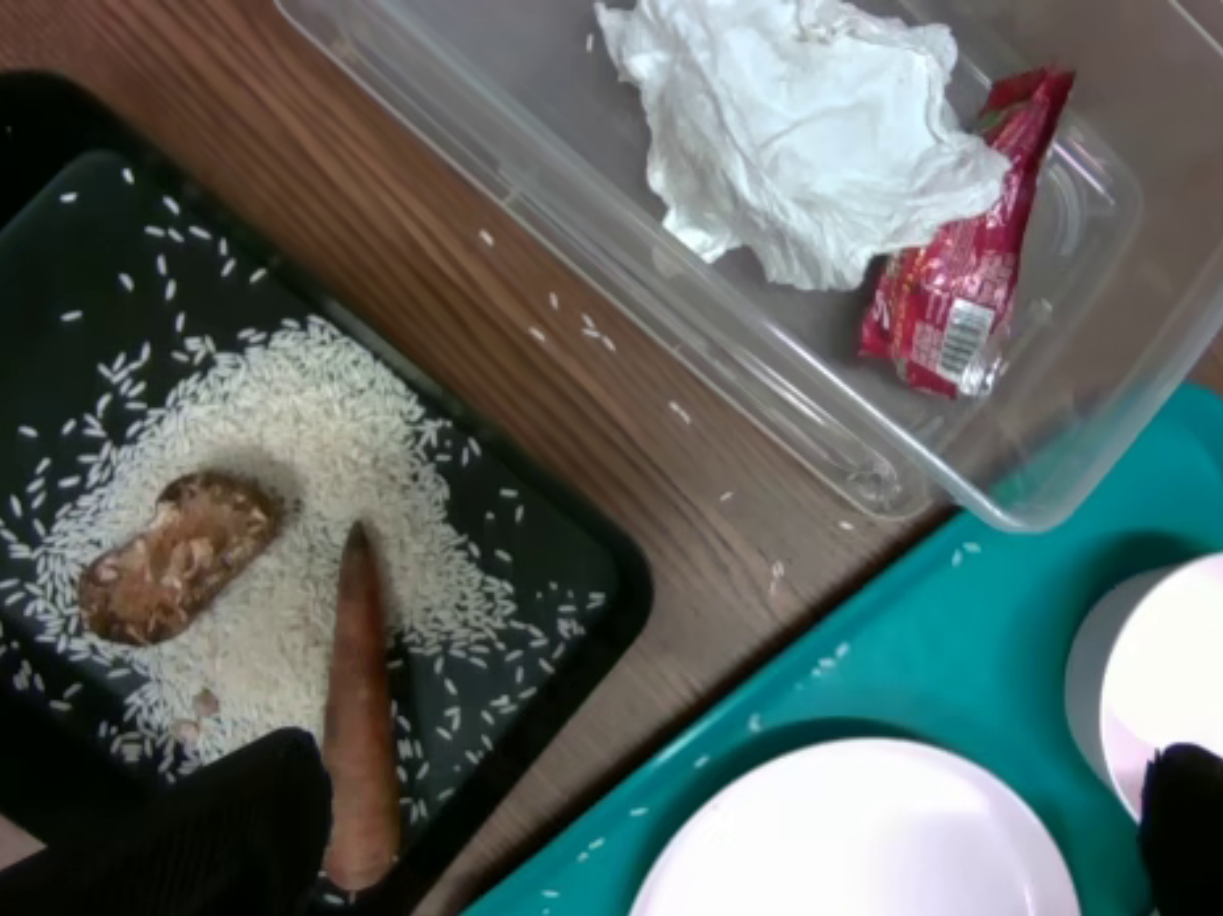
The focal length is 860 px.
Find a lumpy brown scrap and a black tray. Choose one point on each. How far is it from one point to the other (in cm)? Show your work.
Lumpy brown scrap: pixel (153, 580), depth: about 28.0 cm
Black tray: pixel (27, 143), depth: about 28.7 cm
Difference across the image: about 15.5 cm
Depth difference = 28.7 - 28.0 = 0.7 cm
Total distance = sqrt(difference across the image^2 + depth difference^2) = sqrt(15.5^2 + 0.7^2) = 15.5 cm
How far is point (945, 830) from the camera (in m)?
0.344
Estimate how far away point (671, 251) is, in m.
0.322
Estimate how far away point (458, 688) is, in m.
0.317
